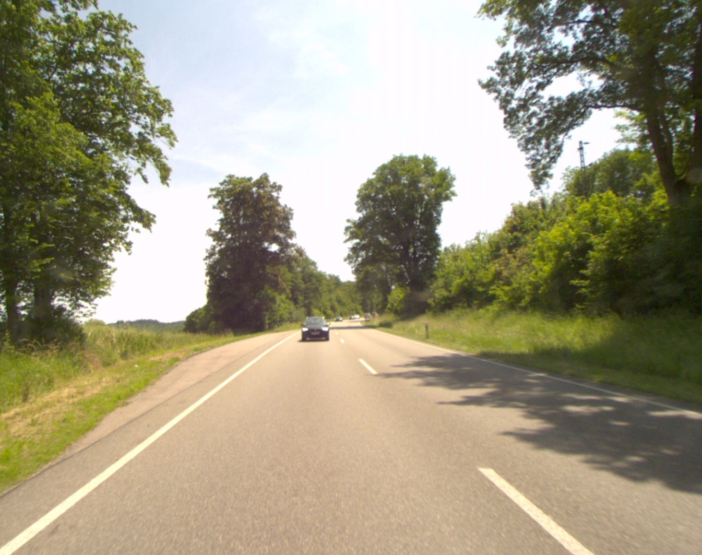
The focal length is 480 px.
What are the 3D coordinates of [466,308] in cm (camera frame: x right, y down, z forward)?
(910, 266, 4013)

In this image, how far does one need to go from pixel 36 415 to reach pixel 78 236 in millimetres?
12867

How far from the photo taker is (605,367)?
13.4m

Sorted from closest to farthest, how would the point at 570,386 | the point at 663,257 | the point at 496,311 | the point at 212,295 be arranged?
1. the point at 570,386
2. the point at 663,257
3. the point at 496,311
4. the point at 212,295

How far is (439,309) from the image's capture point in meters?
48.2

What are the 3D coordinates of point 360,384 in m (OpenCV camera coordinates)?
(0.15, 2.56, 11.26)

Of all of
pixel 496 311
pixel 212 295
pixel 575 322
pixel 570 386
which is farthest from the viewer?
pixel 212 295

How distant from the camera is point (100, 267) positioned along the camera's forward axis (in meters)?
18.2

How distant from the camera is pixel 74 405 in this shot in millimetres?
8624

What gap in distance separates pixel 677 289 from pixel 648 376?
8.78m

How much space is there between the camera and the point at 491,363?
1513cm

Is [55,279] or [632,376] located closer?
[632,376]

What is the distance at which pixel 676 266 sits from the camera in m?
18.4

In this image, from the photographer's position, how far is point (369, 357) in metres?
17.9

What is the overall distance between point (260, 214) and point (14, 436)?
5017 cm

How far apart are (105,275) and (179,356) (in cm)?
475

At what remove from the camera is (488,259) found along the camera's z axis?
4076 cm

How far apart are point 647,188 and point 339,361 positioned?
55.4 metres

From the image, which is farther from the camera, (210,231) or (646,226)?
(210,231)

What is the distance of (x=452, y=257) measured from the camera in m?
55.3

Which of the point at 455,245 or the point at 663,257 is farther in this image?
the point at 455,245

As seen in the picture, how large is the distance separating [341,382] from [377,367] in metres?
3.25

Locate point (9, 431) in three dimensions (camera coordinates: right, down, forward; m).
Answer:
(-5.40, 2.40, 6.73)
